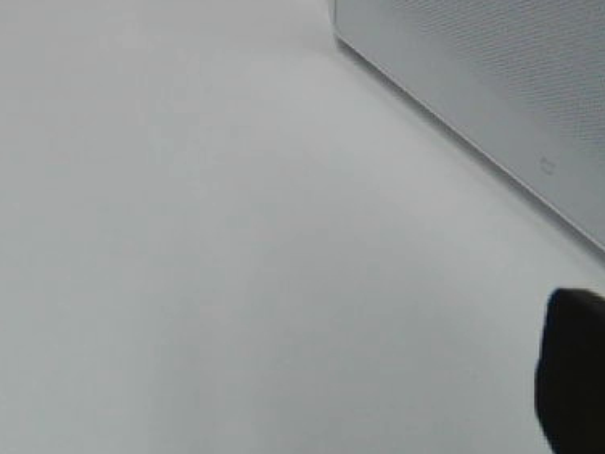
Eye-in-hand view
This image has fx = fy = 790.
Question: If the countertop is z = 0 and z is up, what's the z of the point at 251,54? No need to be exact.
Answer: 0 centimetres.

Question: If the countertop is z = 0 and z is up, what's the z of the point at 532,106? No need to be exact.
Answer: 7 centimetres.

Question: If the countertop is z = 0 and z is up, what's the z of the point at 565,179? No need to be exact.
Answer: 4 centimetres.

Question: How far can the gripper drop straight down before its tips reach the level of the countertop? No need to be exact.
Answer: 25 centimetres.

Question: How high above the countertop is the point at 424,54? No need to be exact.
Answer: 5 centimetres.

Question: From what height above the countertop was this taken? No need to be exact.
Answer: 36 centimetres.

